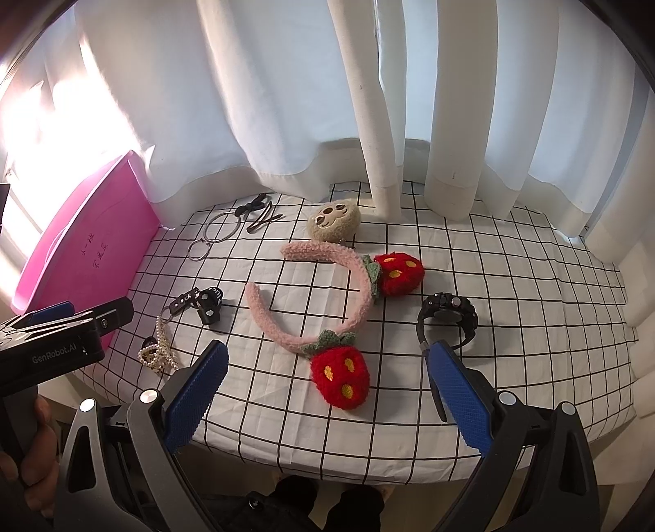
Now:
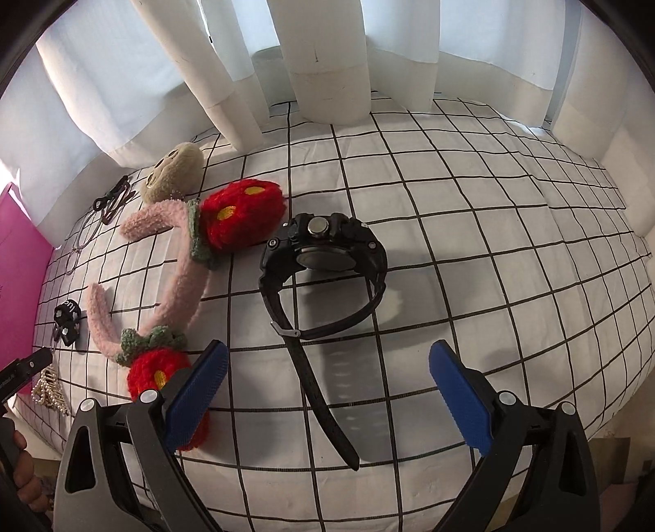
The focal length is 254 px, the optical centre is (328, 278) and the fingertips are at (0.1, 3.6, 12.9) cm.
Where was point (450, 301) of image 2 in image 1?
[496, 347]
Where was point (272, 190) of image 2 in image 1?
[420, 266]
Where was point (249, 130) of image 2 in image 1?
[396, 209]
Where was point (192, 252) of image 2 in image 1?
[373, 292]
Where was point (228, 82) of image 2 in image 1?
[394, 170]
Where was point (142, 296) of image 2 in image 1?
[308, 306]
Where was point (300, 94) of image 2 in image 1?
[431, 190]
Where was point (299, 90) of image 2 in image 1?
[431, 187]
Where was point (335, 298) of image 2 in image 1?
[443, 335]
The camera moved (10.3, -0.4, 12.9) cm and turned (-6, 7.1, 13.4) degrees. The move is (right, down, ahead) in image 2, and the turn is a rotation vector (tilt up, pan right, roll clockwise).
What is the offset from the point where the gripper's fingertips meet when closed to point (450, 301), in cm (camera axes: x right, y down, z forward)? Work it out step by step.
Match in image 1: (496, 347)
Lens distortion: too large to triangulate
Estimated depth: about 14.5 cm
Right of the camera: about 7.6 cm
Down from the camera: about 1.5 cm
Offset = (right, down, depth) - fingertips = (7.6, 1.5, 14.5) - (0.1, 3.6, 12.9) = (7.5, -2.1, 1.6) cm
Between the fingers? no
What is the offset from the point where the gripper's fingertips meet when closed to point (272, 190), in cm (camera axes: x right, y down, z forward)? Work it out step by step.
Match in image 1: (420, 266)
Lens distortion: too large to triangulate
Estimated depth: about 16.4 cm
Right of the camera: about -3.9 cm
Down from the camera: about -6.1 cm
Offset = (right, down, depth) - fingertips = (-3.9, -6.1, 16.4) - (0.1, 3.6, 12.9) = (-4.0, -9.7, 3.5) cm
Between the fingers? no
